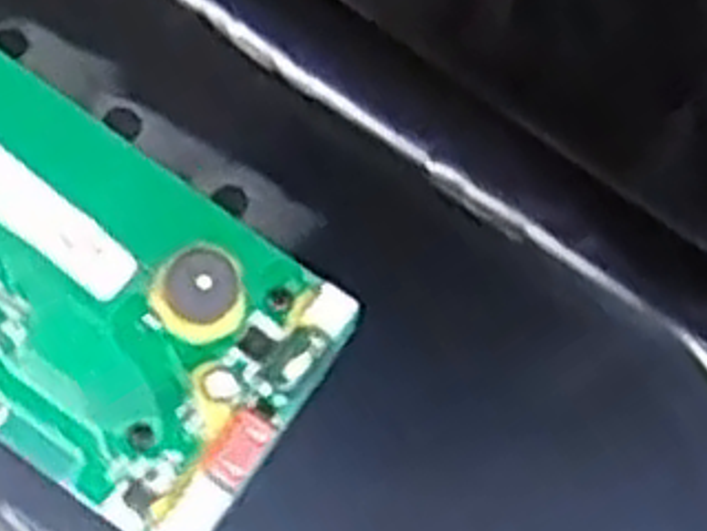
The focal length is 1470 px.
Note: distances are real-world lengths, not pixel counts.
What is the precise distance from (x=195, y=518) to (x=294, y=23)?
97mm

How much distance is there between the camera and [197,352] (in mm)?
285

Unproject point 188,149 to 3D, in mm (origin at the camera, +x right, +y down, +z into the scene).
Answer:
(-34, -24, 298)

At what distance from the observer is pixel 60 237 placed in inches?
11.24

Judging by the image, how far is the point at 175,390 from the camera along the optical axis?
11.14 inches

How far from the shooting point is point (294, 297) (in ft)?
0.95

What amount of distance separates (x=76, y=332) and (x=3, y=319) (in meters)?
0.01

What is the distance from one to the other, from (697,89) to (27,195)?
9.03 inches

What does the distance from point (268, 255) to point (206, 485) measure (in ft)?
0.15

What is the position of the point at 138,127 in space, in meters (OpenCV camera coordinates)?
(-0.044, -0.028, 0.296)

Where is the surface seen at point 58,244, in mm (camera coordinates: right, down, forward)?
(-58, -4, 285)

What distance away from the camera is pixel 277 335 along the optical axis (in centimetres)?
28.7

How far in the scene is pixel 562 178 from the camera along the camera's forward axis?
293mm

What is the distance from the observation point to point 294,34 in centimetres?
28.9

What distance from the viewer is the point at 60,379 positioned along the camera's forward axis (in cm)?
28.2

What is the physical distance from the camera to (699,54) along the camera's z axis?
1.450 feet
